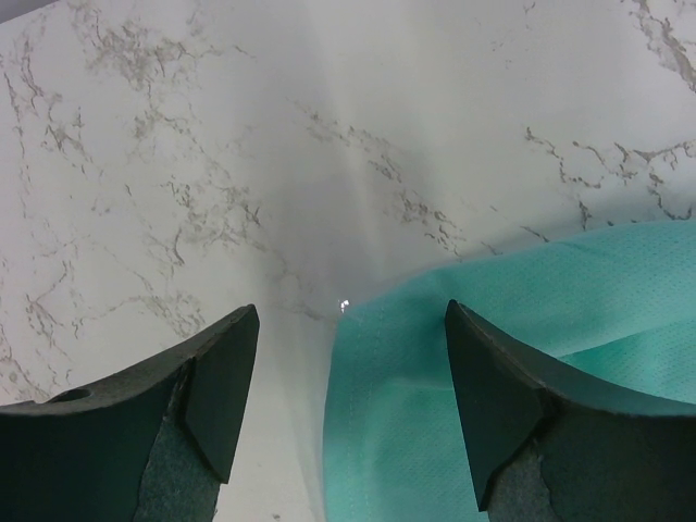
### Work out how far the spot at pixel [160, 239] is from the spot at pixel [606, 361]. In millimeters, please.
I get 173 mm.

### Distance of the spot at pixel [568, 421] relative to the spot at pixel [268, 252] (millimeters)?
I get 124 mm.

### In terms of distance to the camera, which is greater: the spot at pixel [273, 37] or the spot at pixel [568, 421]?
The spot at pixel [273, 37] is more distant.

### Range to the spot at pixel [606, 361] (millimeters)?
The spot at pixel [606, 361] sits about 148 mm away.

### Checking: how far is the spot at pixel [268, 252] from my camera right now (millimeters)?
Depth: 165 mm.

### Looking at this photo, is the spot at pixel [550, 265] or the spot at pixel [160, 239] farther from where the picture was taken?
That would be the spot at pixel [160, 239].

### I need to know if the spot at pixel [649, 208] is closer than 220 mm to the camera.
yes

